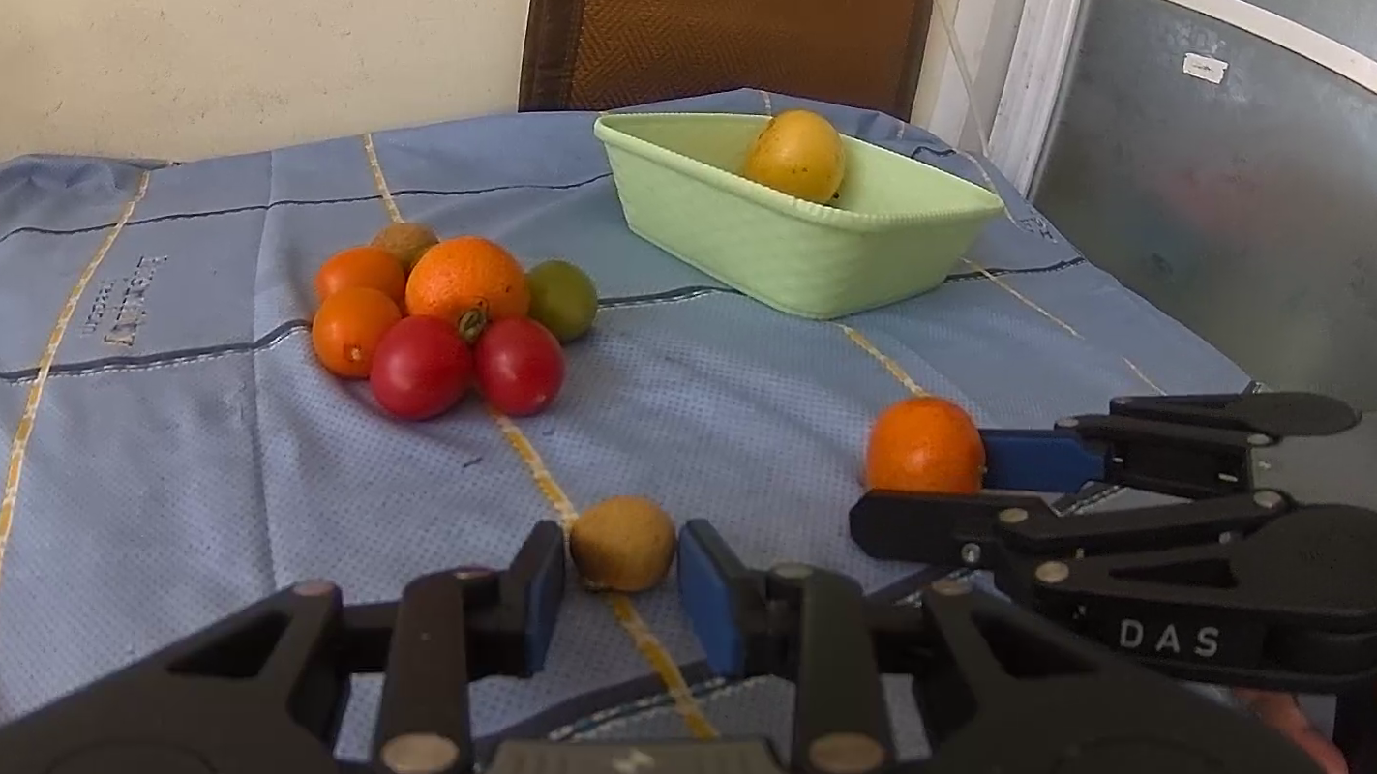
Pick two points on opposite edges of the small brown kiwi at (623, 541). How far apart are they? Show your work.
True span ~ 2.2 cm
Edges: (611, 497), (638, 593)
Span in pixels = sqrt((638 - 611)**2 + (593 - 497)**2) = 100 px
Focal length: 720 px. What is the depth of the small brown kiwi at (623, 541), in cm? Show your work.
Distance from the camera = focal length * true span / span in pixels = 720 * 2.2 / 100 = 15.8 cm
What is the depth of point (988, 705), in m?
0.061
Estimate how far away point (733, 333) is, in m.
0.273
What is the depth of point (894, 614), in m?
0.096
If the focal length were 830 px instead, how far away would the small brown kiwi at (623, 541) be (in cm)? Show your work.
Distance from the camera = focal length * true span / span in pixels = 830 * 2.2 / 100 = 18.3 cm
